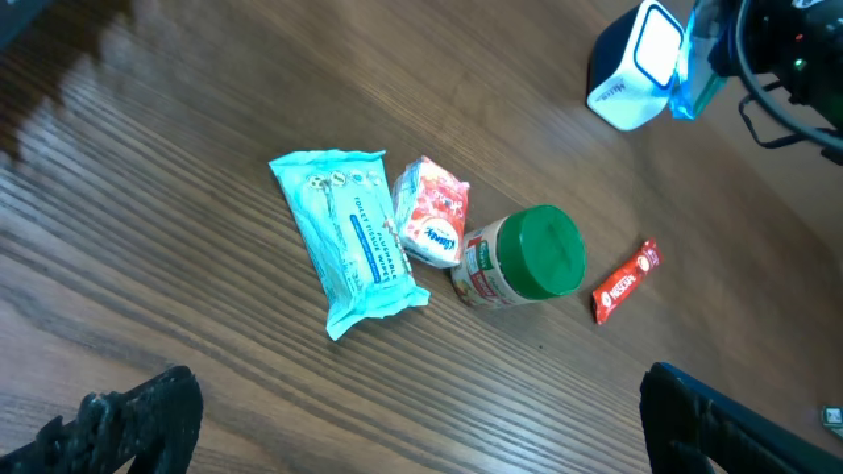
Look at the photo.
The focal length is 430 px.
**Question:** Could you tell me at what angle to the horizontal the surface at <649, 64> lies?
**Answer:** about 15 deg

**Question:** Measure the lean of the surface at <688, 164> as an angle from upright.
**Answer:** about 90 deg

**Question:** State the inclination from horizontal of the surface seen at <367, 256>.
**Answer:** about 12 deg

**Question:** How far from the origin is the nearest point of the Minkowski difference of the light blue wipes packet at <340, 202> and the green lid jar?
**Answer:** about 4.0 cm

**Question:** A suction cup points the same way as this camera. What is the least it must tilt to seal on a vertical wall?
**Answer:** about 55 deg

